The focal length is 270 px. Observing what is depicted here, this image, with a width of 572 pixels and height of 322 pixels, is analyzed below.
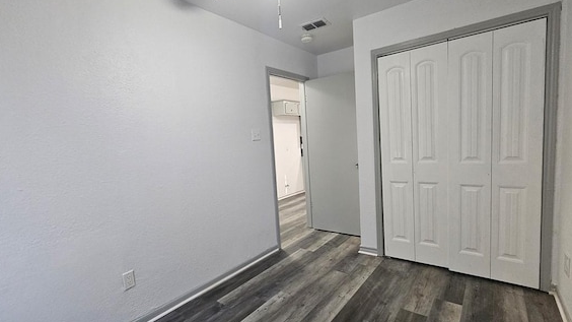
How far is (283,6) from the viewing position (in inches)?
94.6

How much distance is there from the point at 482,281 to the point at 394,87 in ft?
5.98

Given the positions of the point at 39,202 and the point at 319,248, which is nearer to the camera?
the point at 39,202

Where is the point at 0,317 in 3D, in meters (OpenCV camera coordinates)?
(-1.48, 0.81, 1.38)

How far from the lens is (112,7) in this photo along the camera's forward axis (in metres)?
1.83

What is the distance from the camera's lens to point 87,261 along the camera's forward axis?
1.68m

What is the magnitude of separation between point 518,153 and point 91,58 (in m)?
3.05

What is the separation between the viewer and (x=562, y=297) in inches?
70.6

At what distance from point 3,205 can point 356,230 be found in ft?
10.4

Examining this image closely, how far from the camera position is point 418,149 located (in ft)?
8.25

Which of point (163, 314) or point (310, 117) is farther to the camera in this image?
point (310, 117)

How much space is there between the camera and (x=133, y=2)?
6.36 ft

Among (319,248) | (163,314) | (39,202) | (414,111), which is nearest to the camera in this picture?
(39,202)

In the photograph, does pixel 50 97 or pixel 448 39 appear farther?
pixel 448 39

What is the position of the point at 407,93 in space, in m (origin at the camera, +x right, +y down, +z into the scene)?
(1.11, -0.61, 2.52)

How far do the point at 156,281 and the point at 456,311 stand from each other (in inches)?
85.6

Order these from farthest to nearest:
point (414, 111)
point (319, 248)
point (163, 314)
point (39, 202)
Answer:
1. point (319, 248)
2. point (414, 111)
3. point (163, 314)
4. point (39, 202)

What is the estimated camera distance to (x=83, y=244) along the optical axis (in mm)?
1660

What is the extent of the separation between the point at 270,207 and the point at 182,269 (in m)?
1.14

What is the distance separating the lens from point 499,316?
1.79 m

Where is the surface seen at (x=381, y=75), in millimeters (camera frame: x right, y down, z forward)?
(920, -814, 2647)

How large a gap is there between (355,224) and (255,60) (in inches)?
89.6

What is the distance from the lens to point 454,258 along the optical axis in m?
2.38
